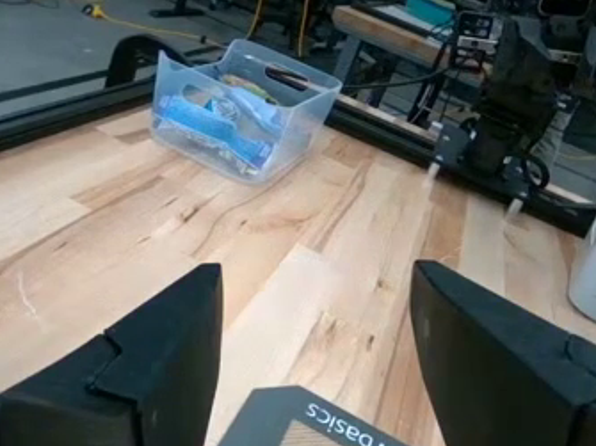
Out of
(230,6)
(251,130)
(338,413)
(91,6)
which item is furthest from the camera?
(230,6)

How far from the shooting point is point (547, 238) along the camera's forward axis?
680 mm

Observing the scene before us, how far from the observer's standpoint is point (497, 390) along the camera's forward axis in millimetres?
77

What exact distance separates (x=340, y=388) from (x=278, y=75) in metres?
0.451

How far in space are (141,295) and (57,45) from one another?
3.373 meters

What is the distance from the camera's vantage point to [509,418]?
0.074 metres

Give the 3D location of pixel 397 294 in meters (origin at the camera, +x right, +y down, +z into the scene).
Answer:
(0.077, 0.055, 0.459)

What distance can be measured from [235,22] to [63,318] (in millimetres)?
5015

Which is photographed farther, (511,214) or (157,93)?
(511,214)

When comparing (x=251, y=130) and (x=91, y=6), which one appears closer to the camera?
(x=251, y=130)

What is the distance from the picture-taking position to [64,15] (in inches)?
149.21

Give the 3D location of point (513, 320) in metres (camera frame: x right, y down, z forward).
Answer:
(0.029, 0.013, 0.081)

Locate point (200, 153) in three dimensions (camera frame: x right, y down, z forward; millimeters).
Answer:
(-95, -67, 551)

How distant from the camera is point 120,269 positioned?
1.202 ft

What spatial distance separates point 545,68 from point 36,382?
0.537 meters

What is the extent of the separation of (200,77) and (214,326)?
0.460 meters

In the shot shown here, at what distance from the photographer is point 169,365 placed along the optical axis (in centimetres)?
6.9

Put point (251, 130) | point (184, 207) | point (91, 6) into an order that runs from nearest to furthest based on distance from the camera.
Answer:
point (184, 207), point (251, 130), point (91, 6)

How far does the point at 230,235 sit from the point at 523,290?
282 millimetres

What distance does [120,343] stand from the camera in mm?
72

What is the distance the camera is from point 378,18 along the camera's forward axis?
216.1cm

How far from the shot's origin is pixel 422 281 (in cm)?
10.0

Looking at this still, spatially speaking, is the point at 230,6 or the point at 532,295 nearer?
the point at 532,295
